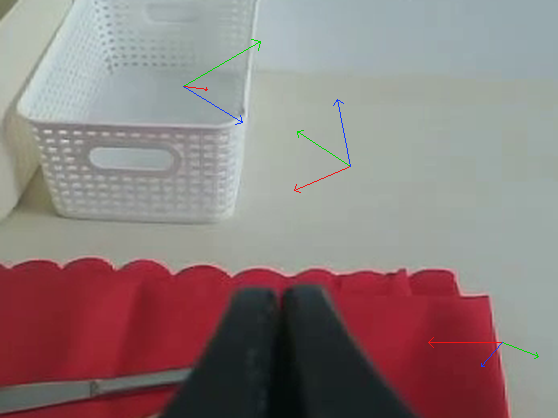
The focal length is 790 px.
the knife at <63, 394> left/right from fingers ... Left: 0.11 meters.
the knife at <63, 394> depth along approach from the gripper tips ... 0.26 meters.
